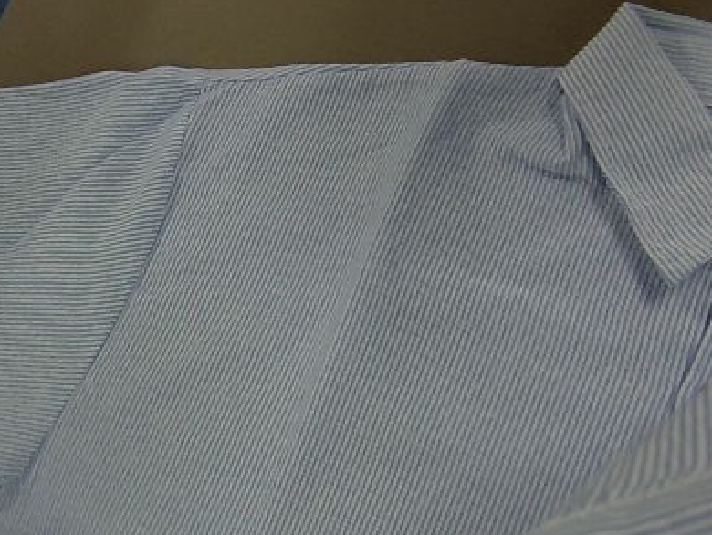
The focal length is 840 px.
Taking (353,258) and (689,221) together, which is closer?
(689,221)

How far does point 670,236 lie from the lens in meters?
0.348

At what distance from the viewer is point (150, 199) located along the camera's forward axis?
0.414 metres

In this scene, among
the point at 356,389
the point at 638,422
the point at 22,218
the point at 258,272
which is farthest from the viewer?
the point at 22,218

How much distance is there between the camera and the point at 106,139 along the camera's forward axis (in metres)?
0.423

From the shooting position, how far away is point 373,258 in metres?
0.376

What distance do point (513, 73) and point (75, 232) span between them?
0.225 meters

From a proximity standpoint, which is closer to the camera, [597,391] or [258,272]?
[597,391]

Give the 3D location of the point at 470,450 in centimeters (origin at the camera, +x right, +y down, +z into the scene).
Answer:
(4.6, 7.4, 34.7)

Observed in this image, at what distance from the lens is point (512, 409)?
1.144 feet

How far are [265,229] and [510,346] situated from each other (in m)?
0.125

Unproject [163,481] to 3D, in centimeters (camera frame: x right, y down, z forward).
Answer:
(-8.8, 9.7, 37.8)

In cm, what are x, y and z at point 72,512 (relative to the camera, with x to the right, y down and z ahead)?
(-13.1, 11.3, 38.2)

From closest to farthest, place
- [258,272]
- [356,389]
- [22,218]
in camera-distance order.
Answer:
[356,389], [258,272], [22,218]

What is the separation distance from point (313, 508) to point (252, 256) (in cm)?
11.8

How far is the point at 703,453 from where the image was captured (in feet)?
0.699

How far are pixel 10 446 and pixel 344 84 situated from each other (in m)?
0.236

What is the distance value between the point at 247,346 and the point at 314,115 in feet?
0.377

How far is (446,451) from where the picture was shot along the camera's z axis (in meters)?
0.349

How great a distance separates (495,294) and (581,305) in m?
0.035

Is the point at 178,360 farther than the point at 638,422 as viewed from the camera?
Yes

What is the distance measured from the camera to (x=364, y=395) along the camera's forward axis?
0.364 m

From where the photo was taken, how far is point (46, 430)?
0.393 meters
